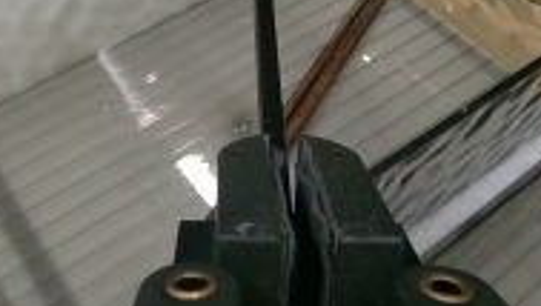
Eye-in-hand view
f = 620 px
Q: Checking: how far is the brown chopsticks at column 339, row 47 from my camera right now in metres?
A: 0.288 m
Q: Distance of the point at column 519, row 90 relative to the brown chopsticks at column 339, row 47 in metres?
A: 0.109 m
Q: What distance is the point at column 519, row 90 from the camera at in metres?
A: 0.193 m
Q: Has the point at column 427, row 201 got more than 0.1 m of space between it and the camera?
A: Yes
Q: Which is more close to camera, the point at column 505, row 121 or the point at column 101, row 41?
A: The point at column 505, row 121
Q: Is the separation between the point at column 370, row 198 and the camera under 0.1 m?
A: Yes
